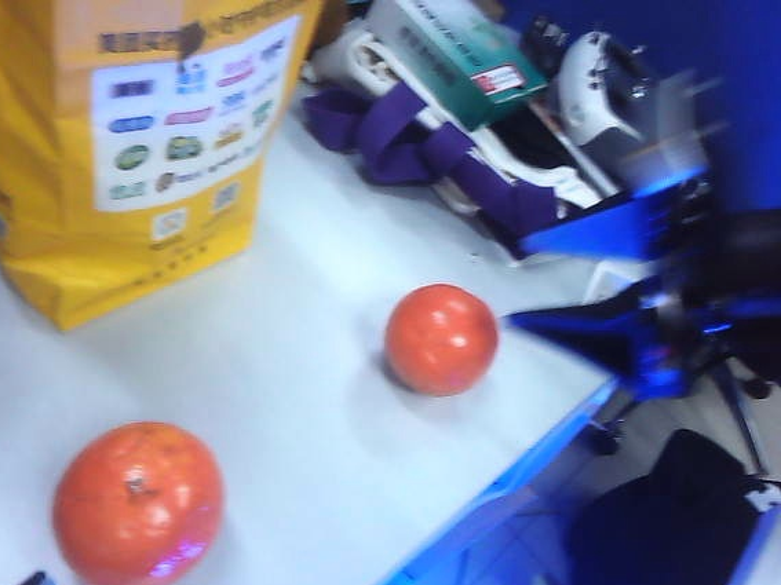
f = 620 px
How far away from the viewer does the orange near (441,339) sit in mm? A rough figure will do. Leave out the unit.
397
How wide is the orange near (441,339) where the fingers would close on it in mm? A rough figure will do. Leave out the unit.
75
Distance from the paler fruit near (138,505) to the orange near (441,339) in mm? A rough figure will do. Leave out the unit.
208
